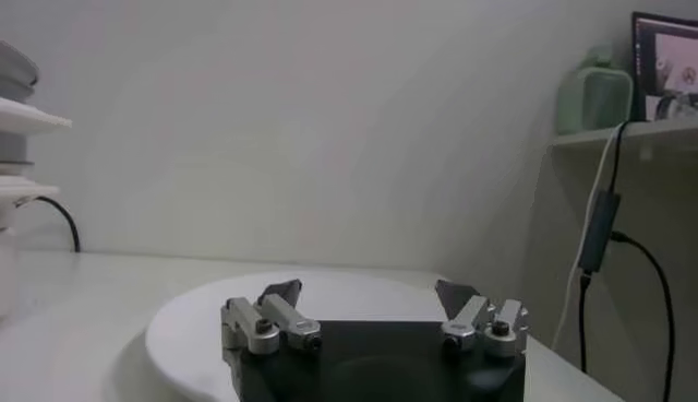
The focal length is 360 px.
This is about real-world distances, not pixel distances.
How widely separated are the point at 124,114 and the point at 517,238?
774 millimetres

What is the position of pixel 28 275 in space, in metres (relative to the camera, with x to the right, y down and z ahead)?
(-0.418, 0.091, 0.462)

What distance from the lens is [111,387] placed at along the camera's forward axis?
0.808 ft

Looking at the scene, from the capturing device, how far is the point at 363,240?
0.69 metres

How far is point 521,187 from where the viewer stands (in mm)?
741

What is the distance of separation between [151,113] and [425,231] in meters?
0.54

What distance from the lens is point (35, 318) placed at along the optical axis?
341mm

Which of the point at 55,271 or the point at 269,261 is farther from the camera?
the point at 269,261

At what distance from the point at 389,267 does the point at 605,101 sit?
0.54m

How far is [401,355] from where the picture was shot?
13.8 centimetres

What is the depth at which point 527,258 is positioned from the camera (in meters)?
0.76

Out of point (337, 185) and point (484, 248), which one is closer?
point (337, 185)

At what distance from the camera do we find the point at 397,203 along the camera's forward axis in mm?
698

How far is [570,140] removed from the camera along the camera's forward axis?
2.263 ft

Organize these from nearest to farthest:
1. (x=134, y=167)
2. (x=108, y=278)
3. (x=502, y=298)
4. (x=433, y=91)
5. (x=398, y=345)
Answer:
(x=398, y=345)
(x=108, y=278)
(x=134, y=167)
(x=433, y=91)
(x=502, y=298)

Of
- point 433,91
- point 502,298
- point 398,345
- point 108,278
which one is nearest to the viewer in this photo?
point 398,345

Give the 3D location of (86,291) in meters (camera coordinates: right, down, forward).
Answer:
(-0.314, 0.101, 0.422)

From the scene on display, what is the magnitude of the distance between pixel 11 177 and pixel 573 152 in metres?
0.88

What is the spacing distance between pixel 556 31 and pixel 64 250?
0.99m

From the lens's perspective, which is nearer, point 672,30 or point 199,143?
point 199,143

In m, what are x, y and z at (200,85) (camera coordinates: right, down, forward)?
(-0.262, -0.204, 0.615)

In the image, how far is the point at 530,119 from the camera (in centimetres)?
73.0

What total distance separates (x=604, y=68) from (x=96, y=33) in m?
0.93
